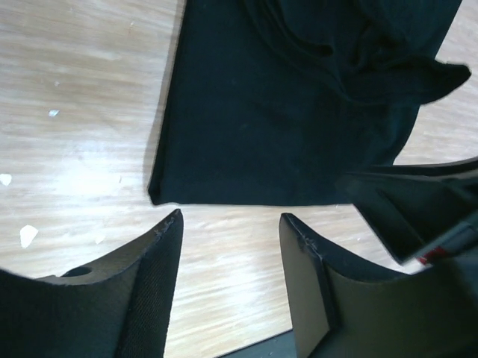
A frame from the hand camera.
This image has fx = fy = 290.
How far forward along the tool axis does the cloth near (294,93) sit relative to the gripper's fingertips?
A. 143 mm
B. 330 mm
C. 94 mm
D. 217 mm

A

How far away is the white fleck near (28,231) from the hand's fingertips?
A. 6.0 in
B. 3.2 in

A

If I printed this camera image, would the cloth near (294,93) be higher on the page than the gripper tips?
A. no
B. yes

B

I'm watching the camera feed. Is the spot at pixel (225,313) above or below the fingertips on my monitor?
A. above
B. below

B

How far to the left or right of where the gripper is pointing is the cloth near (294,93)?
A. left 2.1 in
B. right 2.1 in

B

